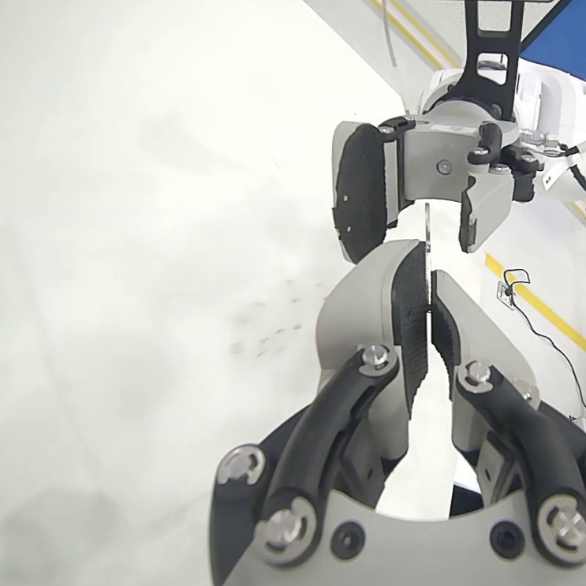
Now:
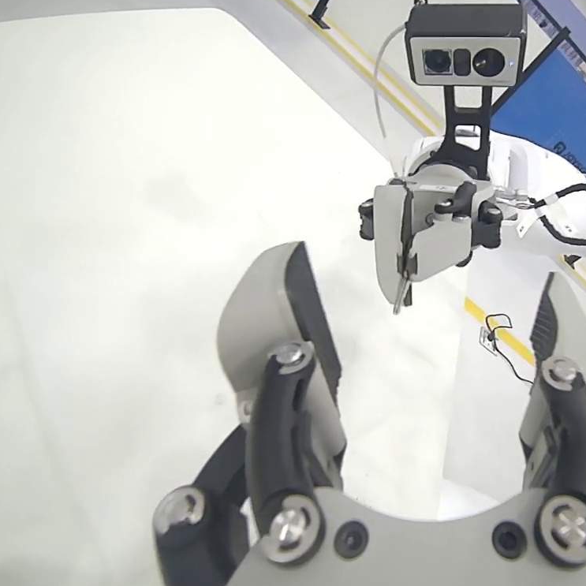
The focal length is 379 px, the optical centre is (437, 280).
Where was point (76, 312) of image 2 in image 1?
[82, 259]
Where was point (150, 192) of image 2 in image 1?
[155, 132]
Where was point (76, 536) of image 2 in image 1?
[92, 487]
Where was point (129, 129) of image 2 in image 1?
[131, 64]
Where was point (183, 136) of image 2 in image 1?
[188, 72]
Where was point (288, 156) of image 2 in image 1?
[301, 96]
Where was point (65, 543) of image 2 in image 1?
[82, 495]
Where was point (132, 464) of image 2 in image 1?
[149, 415]
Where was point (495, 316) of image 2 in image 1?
[513, 271]
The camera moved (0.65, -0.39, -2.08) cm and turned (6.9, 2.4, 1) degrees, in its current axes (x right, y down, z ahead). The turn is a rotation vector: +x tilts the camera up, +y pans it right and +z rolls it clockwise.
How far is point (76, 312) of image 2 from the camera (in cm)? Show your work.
In image 1: (82, 259)
Lens distortion: too large to triangulate
Depth ≈ 23.9 cm
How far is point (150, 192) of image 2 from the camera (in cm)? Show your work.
In image 1: (155, 132)
Lens distortion: too large to triangulate
Depth ≈ 32.5 cm
